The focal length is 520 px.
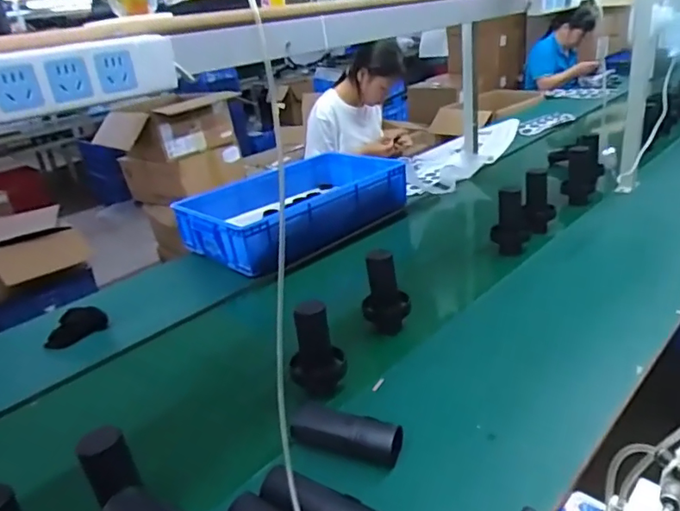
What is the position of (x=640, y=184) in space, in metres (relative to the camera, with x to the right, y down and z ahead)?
(0.937, -0.222, 1.628)

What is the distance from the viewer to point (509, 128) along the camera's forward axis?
97.99 inches

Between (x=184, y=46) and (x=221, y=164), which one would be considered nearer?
(x=184, y=46)

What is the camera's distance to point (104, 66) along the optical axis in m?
0.465

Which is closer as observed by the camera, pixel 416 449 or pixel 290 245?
pixel 416 449

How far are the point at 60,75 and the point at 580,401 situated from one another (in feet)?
2.621

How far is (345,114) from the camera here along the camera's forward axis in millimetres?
2051

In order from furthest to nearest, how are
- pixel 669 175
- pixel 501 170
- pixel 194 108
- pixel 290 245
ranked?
pixel 194 108 → pixel 501 170 → pixel 669 175 → pixel 290 245

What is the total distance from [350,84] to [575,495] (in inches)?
65.55

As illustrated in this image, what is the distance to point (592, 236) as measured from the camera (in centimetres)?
133.8

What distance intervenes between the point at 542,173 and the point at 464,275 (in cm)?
70.2

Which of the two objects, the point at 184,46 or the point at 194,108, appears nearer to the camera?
the point at 184,46

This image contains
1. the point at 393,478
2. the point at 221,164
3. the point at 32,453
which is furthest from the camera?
the point at 221,164

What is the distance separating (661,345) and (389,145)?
131.6 cm

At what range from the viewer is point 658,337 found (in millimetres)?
951

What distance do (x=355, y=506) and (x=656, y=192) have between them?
1.413 m

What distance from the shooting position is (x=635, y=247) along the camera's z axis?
1.281 metres

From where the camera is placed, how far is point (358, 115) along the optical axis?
80.81 inches

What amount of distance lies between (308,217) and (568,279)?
0.658 meters

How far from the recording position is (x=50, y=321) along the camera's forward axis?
3.977 ft

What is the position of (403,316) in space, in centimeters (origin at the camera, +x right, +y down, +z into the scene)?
(13.0, 12.4, 106.7)

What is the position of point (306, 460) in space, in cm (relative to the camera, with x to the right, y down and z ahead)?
(-4.8, 29.1, 74.3)

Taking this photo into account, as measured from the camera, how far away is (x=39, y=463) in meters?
1.036
